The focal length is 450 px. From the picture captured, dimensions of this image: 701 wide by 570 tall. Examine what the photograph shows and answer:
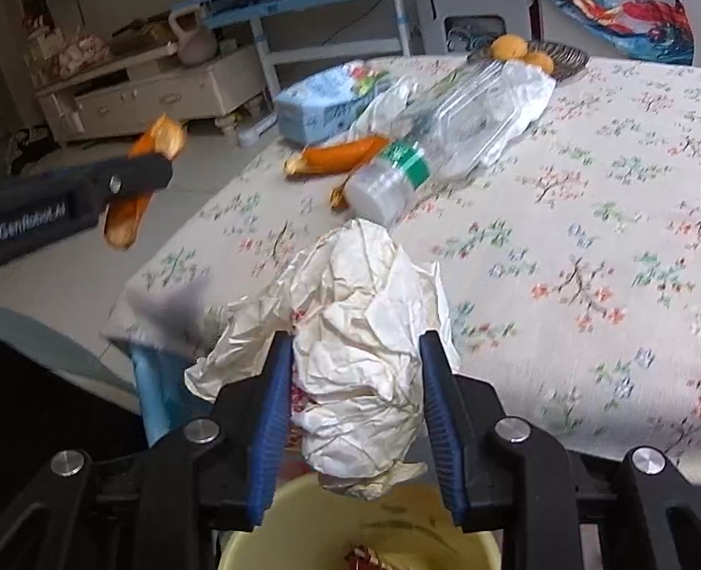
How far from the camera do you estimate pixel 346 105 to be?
0.413 meters

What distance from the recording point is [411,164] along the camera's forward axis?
0.283 meters

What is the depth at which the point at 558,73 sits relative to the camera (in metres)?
0.424

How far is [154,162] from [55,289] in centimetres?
133.9

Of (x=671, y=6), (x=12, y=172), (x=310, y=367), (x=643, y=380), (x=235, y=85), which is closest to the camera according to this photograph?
(x=310, y=367)

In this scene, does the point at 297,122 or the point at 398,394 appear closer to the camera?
the point at 398,394

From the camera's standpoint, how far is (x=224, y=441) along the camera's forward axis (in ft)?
0.258

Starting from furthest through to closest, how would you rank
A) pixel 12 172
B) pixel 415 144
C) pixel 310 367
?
1. pixel 12 172
2. pixel 415 144
3. pixel 310 367

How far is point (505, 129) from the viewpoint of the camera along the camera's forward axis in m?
0.332

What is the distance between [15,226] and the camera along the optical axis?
0.323 ft

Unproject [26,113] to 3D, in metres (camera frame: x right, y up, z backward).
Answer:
(-2.748, 1.343, -2.887)

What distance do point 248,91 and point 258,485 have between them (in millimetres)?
1815

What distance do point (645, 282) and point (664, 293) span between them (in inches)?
0.54

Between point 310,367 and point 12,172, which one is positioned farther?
point 12,172

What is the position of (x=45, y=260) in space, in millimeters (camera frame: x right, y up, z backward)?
(-1110, 58, -1379)

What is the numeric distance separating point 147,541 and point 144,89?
2.061 meters

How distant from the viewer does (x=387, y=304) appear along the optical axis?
121 mm

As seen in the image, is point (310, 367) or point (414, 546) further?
point (414, 546)

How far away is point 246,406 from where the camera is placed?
0.295ft

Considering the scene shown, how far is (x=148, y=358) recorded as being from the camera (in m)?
0.318

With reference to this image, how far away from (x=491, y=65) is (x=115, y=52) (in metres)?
2.223

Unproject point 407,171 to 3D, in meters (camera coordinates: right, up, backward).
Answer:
(0.037, 0.072, -0.282)

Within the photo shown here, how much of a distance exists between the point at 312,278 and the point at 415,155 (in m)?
0.183
